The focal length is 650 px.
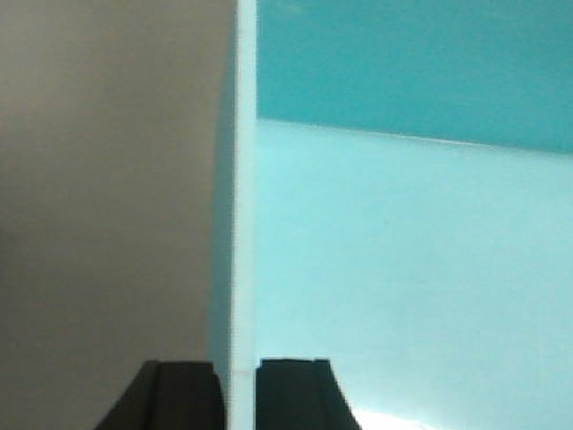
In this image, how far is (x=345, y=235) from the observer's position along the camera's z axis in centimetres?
27.5

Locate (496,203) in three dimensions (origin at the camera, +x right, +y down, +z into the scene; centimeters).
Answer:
(10.0, -0.5, 32.5)

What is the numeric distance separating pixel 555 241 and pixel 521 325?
0.074 metres

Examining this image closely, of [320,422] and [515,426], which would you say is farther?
[515,426]

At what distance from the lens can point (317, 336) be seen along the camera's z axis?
0.219 meters

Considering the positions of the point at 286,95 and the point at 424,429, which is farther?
the point at 286,95

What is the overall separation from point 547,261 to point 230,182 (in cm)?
20.7

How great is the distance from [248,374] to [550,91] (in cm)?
24.4

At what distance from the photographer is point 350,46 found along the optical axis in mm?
247

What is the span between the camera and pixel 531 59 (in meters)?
0.258

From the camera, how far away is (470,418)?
0.224 meters

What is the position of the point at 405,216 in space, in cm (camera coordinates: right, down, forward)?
(5.2, 0.1, 29.3)

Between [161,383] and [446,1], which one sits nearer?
[161,383]

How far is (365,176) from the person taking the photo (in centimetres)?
32.5

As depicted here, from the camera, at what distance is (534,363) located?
0.787ft

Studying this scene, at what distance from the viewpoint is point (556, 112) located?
31.9 cm

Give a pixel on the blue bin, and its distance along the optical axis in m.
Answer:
(447, 257), 0.275 m

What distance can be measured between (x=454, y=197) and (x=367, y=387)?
0.134m
